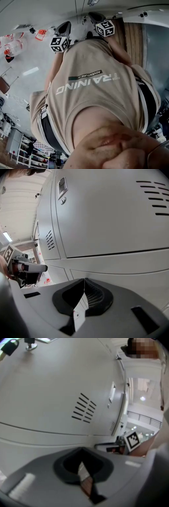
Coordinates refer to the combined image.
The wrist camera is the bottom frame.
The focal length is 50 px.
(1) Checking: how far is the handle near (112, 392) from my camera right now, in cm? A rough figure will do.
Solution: The handle near (112, 392) sits about 20 centimetres away.
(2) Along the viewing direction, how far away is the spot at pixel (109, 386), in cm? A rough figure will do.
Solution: Estimated at 17 centimetres.
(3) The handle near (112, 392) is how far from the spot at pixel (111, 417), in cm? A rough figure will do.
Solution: Looks like 14 centimetres.
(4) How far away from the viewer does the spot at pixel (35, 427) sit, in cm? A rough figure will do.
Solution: 6 centimetres from the camera.
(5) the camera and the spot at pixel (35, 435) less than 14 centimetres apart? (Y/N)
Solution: Y.
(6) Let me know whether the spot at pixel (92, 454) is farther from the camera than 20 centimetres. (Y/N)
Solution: N.
